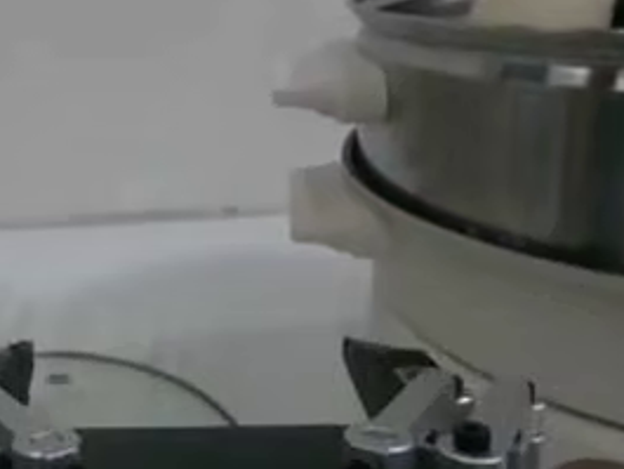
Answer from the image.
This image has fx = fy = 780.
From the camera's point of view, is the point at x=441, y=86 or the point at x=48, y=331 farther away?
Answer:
the point at x=48, y=331
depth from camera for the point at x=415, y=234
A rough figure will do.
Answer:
31 centimeters
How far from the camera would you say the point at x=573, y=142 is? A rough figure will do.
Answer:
25 centimeters
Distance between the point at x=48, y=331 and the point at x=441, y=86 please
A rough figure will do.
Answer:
34 centimeters
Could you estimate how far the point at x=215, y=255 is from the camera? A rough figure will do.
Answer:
62 centimeters
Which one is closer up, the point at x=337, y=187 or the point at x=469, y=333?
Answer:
the point at x=469, y=333
